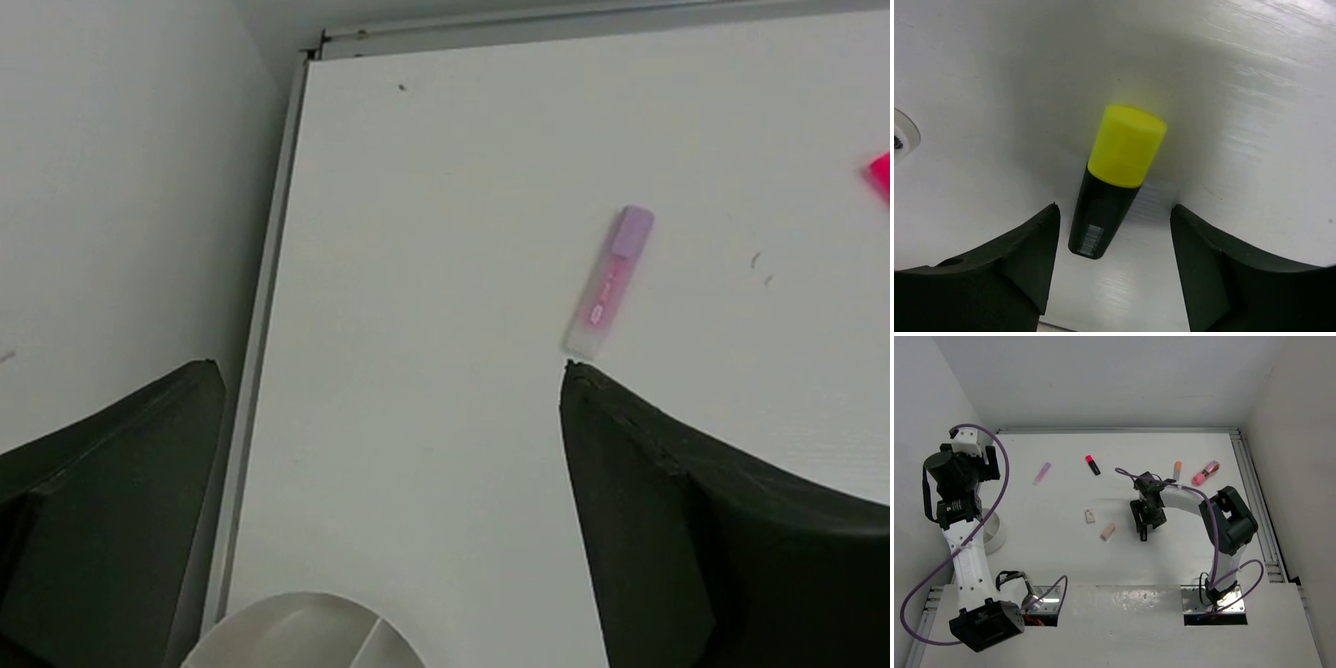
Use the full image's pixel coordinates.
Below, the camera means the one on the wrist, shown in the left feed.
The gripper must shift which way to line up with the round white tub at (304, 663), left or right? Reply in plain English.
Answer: Relative to the gripper, the round white tub at (304, 663) is on the left.
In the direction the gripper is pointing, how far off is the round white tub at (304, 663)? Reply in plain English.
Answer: Along the tool axis, the round white tub at (304, 663) sits beyond the tool tip by 1.3cm.
